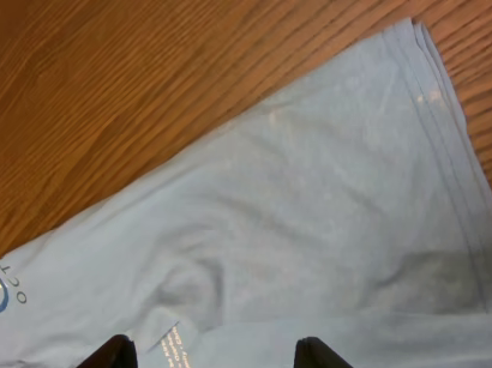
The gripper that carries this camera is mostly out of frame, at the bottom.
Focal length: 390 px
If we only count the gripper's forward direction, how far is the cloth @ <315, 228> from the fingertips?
167mm
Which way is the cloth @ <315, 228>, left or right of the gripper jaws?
Right
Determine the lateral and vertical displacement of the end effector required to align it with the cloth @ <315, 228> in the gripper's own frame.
Right: 68mm; down: 48mm
